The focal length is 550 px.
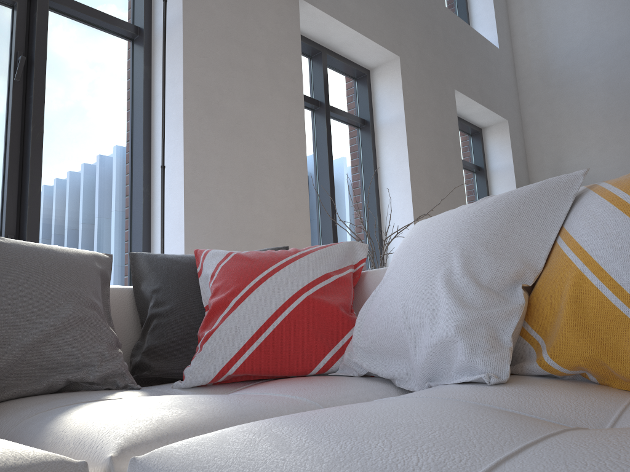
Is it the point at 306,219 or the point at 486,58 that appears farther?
the point at 486,58

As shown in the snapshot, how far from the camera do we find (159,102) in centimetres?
327

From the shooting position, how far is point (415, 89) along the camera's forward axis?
507cm

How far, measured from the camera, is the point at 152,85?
335cm

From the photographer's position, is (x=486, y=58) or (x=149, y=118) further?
(x=486, y=58)

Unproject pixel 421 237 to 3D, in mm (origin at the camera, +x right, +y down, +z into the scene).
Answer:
(237, 3, 1210)

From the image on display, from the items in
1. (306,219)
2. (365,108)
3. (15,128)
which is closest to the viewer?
(15,128)

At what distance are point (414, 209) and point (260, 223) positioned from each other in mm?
1802

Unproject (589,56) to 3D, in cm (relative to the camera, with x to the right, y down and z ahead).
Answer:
(326, -213, 647)

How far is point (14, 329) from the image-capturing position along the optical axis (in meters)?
1.18

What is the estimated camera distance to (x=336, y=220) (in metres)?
4.65

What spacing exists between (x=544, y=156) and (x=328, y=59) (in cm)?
336

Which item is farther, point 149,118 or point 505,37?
point 505,37

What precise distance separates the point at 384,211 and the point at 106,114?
2546 millimetres

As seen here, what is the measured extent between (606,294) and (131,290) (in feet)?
4.39

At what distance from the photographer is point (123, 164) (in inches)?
129

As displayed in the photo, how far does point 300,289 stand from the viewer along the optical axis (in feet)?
4.59

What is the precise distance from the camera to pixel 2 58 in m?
2.86

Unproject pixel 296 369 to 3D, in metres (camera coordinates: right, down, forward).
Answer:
(-0.04, 0.32, 1.32)

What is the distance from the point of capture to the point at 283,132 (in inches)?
144

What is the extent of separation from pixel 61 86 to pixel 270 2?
153cm

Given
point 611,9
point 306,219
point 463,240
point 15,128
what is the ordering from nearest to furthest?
point 463,240 → point 15,128 → point 306,219 → point 611,9

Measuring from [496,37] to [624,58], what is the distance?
1470mm
